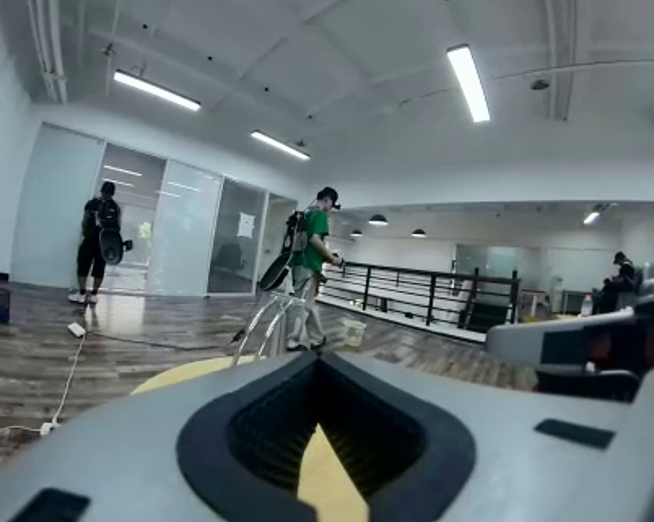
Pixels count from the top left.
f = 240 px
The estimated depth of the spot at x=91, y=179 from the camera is 2.90m.
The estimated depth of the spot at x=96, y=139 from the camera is 2.81m.
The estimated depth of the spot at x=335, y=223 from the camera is 6.77m.
